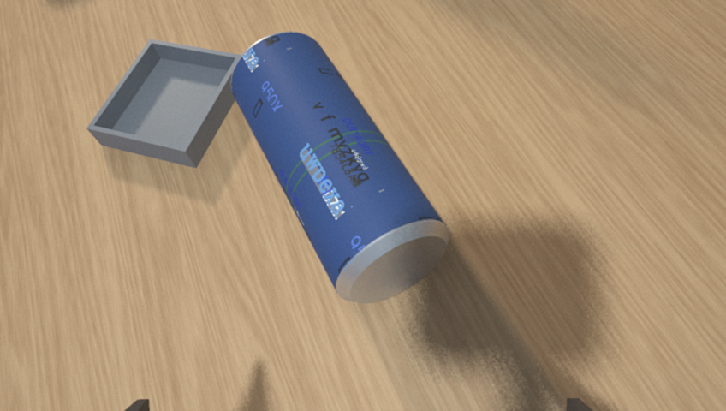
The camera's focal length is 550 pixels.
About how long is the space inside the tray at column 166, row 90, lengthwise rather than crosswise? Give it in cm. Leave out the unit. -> 6.5
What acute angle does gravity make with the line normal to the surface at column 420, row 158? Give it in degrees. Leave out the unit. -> 0
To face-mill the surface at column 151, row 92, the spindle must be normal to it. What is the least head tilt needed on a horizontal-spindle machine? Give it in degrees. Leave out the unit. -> 90
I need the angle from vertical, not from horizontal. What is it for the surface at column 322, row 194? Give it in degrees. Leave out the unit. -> 58
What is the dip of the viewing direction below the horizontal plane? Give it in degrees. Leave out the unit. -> 59
